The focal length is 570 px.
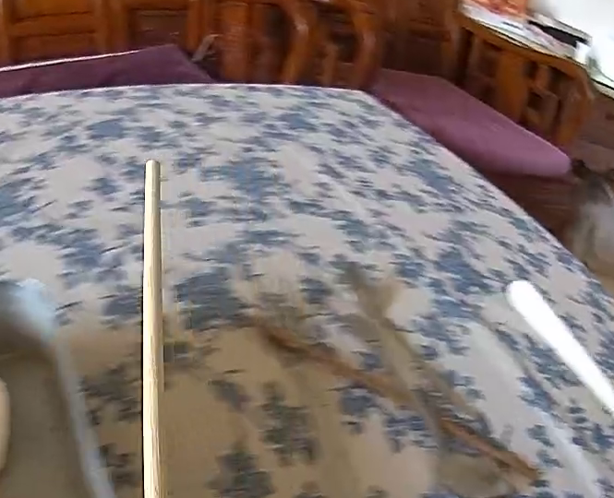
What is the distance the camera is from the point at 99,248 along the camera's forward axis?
15.73 inches

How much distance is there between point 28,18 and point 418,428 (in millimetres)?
1251

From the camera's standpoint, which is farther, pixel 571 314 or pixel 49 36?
pixel 49 36

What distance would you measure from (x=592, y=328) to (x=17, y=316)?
18.51 inches

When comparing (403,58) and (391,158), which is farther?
(403,58)

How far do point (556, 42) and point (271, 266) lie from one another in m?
1.74

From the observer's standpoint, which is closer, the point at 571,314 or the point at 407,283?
the point at 407,283

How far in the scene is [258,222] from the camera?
0.47 metres

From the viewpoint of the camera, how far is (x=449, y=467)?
0.30 meters

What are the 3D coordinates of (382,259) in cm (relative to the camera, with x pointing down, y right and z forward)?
(0.7, 6.3, 47.1)

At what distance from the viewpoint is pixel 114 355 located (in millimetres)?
313

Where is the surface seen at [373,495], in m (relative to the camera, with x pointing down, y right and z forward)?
(0.124, 0.039, 0.274)

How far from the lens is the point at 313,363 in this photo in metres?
0.35

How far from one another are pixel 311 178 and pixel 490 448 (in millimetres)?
330

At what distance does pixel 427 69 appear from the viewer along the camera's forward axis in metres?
1.69

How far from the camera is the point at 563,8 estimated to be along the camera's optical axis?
187.3 centimetres

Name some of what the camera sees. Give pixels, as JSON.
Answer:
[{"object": "chopstick", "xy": [152, 345]}]

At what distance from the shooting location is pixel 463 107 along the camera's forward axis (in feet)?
4.49
